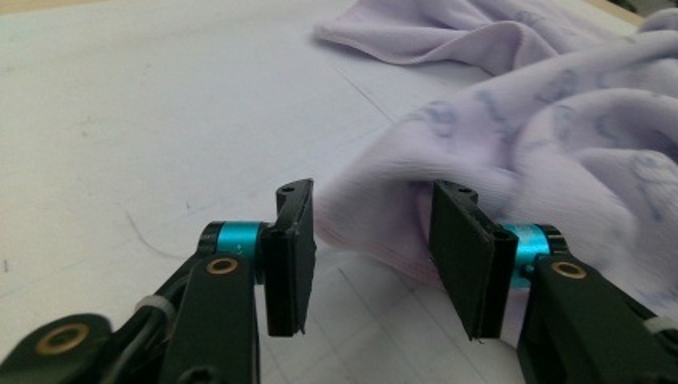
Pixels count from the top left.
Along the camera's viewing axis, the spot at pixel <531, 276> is seven centimetres out.
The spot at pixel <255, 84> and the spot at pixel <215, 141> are five centimetres apart.
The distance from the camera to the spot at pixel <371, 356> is thirteen centimetres.
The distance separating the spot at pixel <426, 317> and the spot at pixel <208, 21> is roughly twenty-four centimetres.
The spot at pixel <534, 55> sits twenty-three centimetres from the camera.
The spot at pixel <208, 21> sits twenty-five centimetres from the camera.
